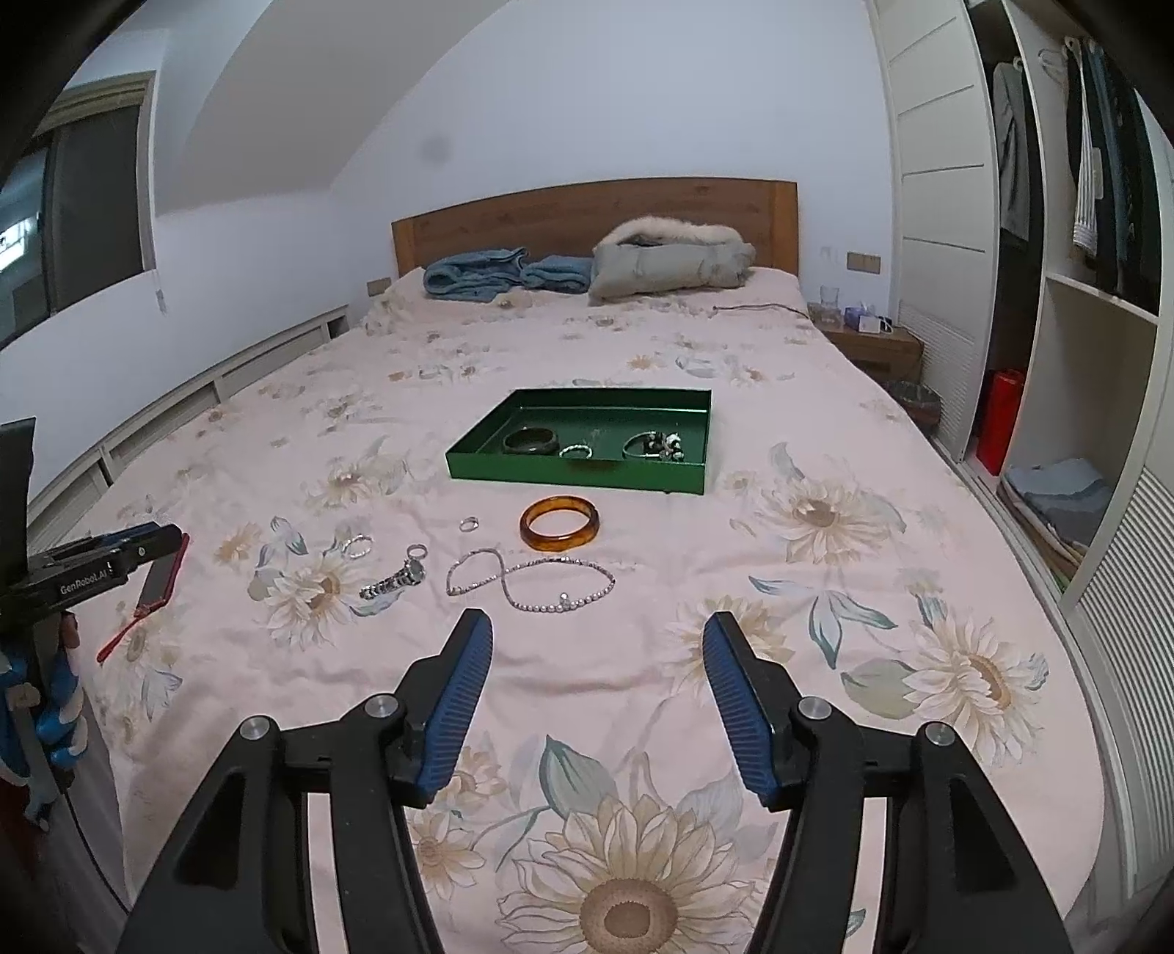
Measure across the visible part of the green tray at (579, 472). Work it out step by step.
True span ≈ 31.2 cm
Edges: (468, 430), (708, 442)
Span in the image = sqrt((708 - 468)^2 + (442 - 430)^2) = 240 px
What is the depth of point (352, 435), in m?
0.68
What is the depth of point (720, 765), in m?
0.22
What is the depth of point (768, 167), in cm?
140.6
